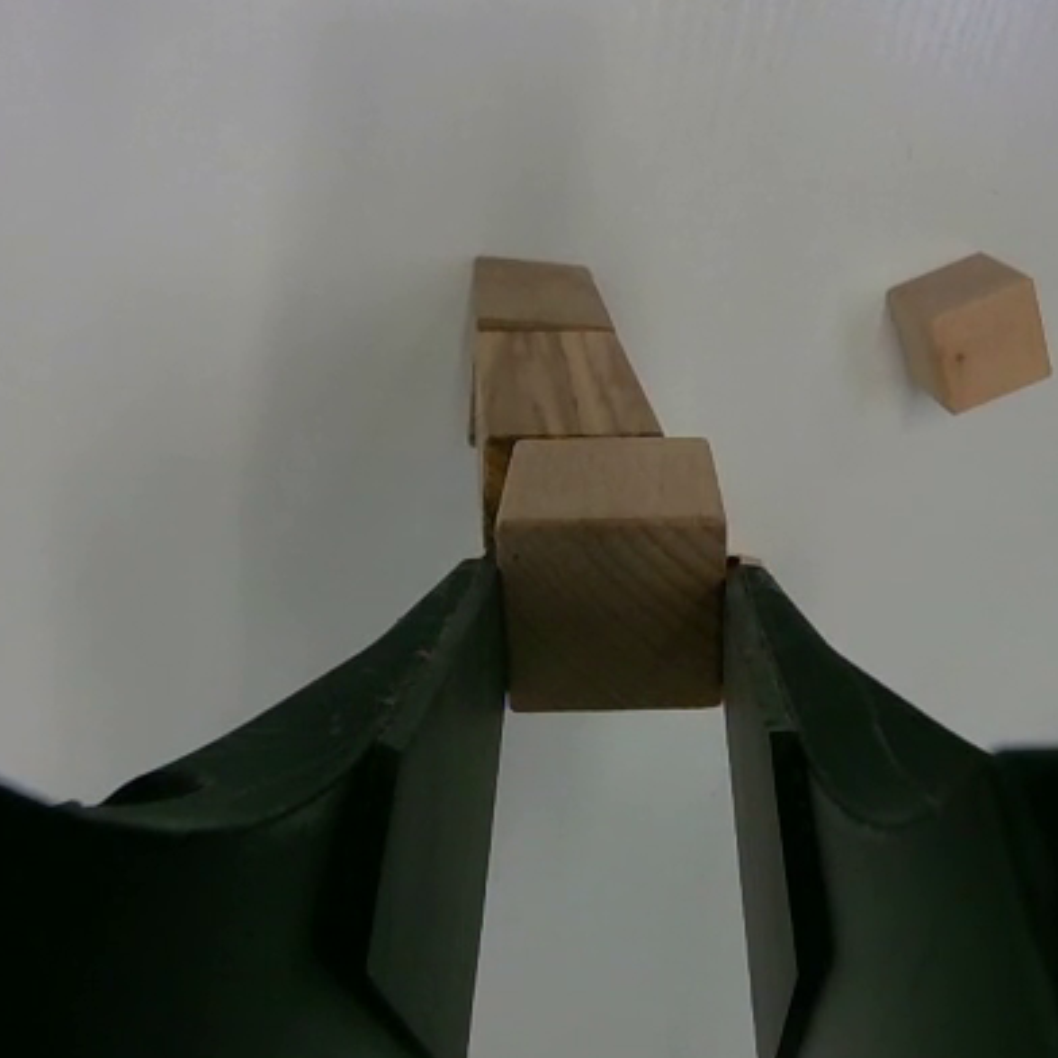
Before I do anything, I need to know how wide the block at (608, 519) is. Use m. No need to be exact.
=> Around 0.03 m, I'd say.
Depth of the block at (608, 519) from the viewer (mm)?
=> 141 mm or so.
